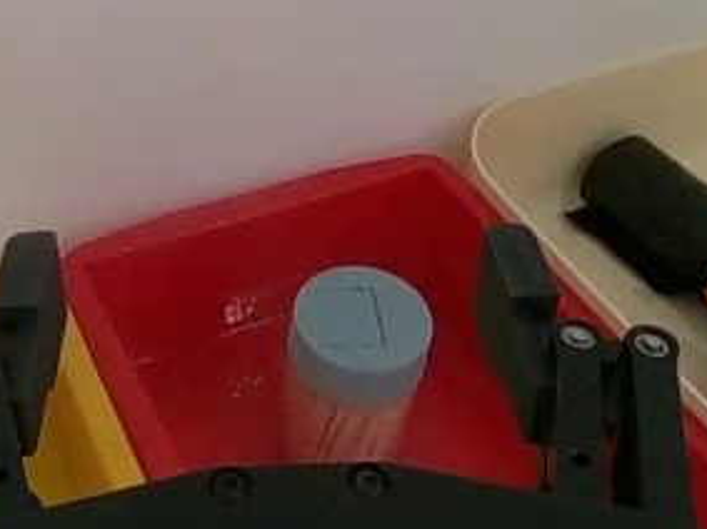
Query: Which one's nearer, the garbage bag at 673,218 or the spot at 498,430?
Result: That's the spot at 498,430.
Query: distance the spot at 283,268 and the garbage bag at 673,218
Result: roughly 20.6 cm
Query: Estimate depth: the spot at 233,325.
Result: Looks like 45.9 cm.
Query: Find the distance between the spot at 603,440 and the spot at 648,345.
Result: approx 1.8 cm
